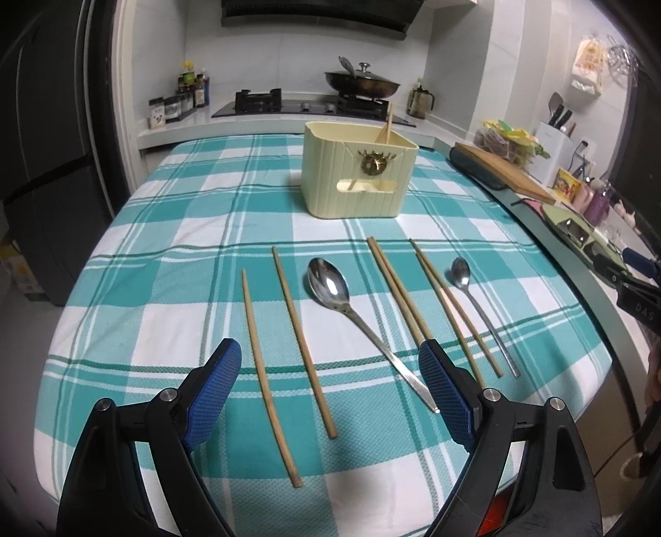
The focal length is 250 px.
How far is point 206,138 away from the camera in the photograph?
64.4 cm

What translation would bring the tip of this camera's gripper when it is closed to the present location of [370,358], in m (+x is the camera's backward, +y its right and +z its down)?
(-0.098, 0.040, 0.045)

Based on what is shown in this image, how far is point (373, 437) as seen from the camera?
17.3 centimetres

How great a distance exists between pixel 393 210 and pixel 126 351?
0.421 m

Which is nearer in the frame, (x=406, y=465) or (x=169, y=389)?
(x=169, y=389)

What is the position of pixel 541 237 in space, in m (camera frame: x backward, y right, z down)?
(-0.415, 0.473, -0.081)

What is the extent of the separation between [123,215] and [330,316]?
0.415m

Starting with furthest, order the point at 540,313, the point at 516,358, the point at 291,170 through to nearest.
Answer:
1. the point at 291,170
2. the point at 540,313
3. the point at 516,358

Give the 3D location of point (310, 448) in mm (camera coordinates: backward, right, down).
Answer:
(-163, -14, 135)

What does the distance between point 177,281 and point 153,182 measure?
1.139ft

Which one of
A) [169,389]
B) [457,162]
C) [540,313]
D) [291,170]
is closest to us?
[169,389]

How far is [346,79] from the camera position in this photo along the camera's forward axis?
758mm

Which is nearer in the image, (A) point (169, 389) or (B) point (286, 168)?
(A) point (169, 389)

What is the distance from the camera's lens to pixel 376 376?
215mm

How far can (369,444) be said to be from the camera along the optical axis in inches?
6.63

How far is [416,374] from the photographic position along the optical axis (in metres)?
0.219

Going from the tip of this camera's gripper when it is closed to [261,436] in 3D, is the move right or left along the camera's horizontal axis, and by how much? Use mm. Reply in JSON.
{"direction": "left", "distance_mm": 52}

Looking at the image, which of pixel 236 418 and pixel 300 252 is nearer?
pixel 236 418

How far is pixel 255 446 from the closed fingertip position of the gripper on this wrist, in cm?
11.7

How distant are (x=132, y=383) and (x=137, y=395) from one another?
0.014 metres

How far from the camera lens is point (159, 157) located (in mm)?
647

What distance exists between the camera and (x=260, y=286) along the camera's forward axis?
0.278 meters

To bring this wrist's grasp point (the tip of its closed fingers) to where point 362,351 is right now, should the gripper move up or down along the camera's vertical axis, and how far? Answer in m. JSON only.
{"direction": "down", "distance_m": 0.039}

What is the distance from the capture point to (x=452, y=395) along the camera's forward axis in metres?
0.076

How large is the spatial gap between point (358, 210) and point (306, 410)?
0.298 meters

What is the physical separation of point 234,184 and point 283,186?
0.320 feet

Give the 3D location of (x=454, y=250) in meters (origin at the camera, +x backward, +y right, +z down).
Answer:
(-0.371, 0.200, -0.036)
